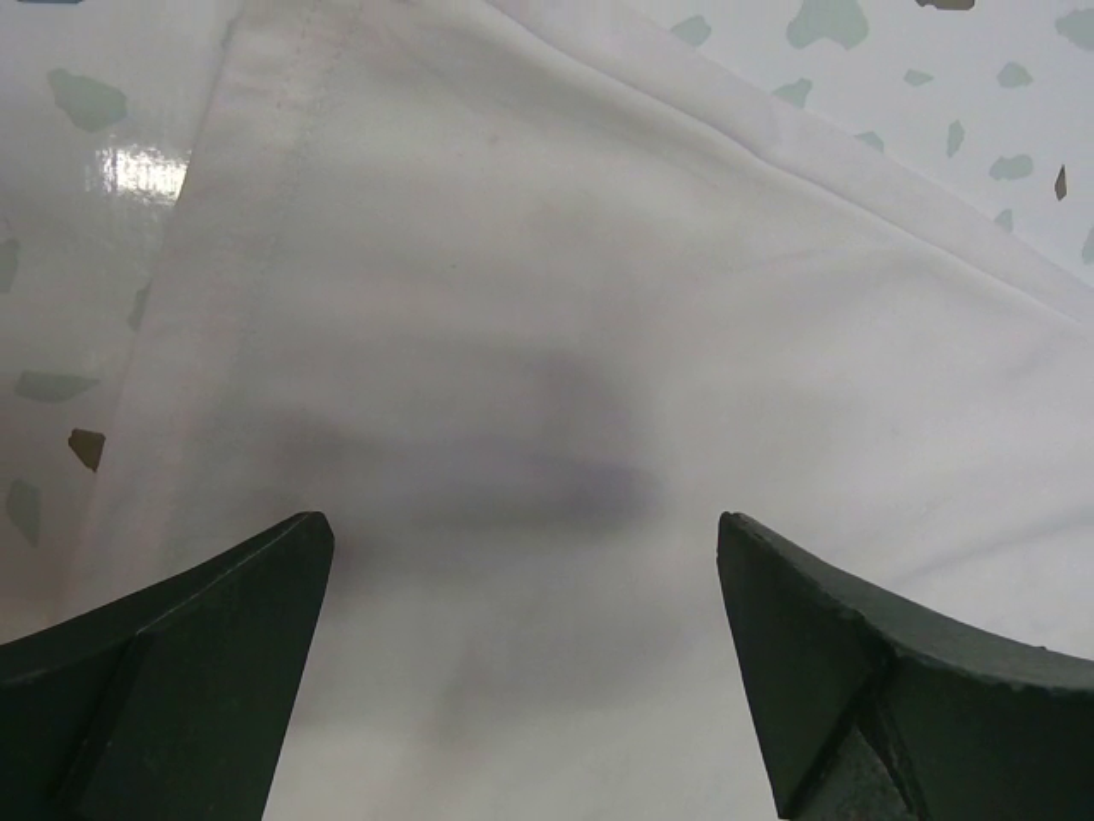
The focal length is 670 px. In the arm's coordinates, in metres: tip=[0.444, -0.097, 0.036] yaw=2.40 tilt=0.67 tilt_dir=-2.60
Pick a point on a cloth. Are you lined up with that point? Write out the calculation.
Cloth: pixel (522, 298)
Going straight down, the gripper lands at: (505, 495)
Error right in the image ≈ 0.004 m
Error up in the image ≈ 0.049 m
Image right, in the arm's axes = (cos(yaw), sin(yaw)) = (cos(2.40), sin(2.40)) = (-0.737, 0.675)
Image up, in the arm's axes = (-sin(yaw), cos(yaw)) = (-0.675, -0.737)
Move = error right × image right + error up × image up = 0.004 × (-0.737, 0.675) + 0.049 × (-0.675, -0.737) = (-0.036, -0.033) m
Goal = tip + move = (0.444, -0.097) + (-0.036, -0.033) = (0.408, -0.130) m
Length of the move = √((-0.036)² + (-0.033)²) = 0.049 m
Lined up (within 0.02 m)? 0.049 ≥ 0.02, so no
